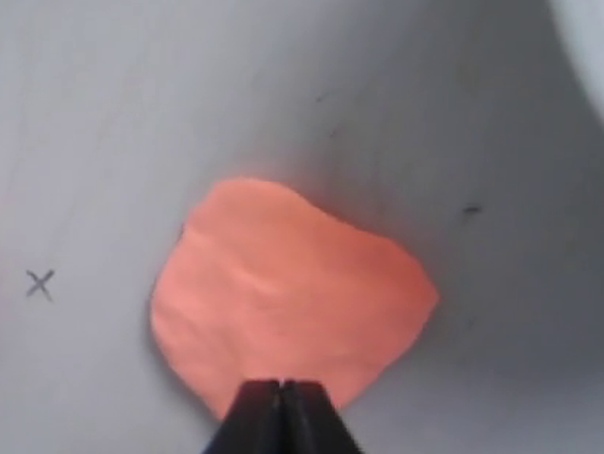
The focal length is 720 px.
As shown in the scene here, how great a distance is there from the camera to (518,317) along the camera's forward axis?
6.92 inches

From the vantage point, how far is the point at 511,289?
0.17m

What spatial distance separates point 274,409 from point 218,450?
1.4 cm

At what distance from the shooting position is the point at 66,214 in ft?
0.57

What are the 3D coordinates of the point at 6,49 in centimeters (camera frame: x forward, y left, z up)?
(16.2, 6.7, 4.0)

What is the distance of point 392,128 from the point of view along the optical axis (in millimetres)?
163

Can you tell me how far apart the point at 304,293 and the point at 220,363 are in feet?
0.09

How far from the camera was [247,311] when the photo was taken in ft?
0.56

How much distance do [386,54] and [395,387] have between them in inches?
3.24

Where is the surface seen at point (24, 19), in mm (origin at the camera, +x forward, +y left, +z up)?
(160, 62, 46)

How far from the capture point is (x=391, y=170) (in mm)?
166

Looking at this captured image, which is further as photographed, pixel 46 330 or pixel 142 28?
pixel 46 330

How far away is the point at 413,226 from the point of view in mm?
170

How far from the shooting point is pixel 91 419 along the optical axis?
0.628 feet

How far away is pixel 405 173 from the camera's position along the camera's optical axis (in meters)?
0.17

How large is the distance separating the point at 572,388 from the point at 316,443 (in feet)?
0.36

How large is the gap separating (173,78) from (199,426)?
9.1cm

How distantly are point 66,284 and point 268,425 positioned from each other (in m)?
0.10

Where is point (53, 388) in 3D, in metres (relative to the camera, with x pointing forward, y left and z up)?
(0.189, 0.066, -0.043)

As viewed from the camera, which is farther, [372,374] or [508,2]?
[372,374]
